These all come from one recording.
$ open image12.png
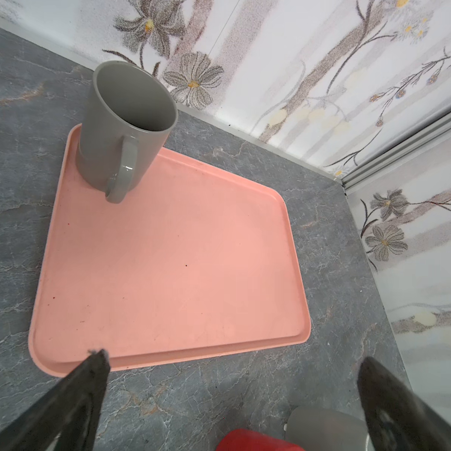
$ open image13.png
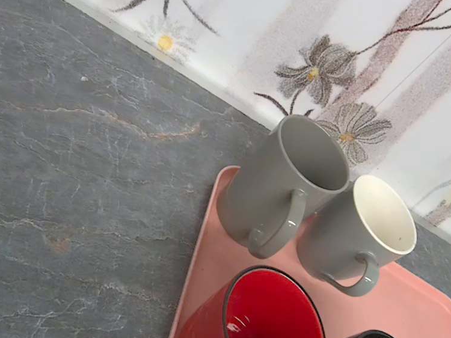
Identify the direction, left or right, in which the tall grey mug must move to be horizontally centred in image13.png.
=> left
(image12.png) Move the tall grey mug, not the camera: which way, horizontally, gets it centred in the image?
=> right
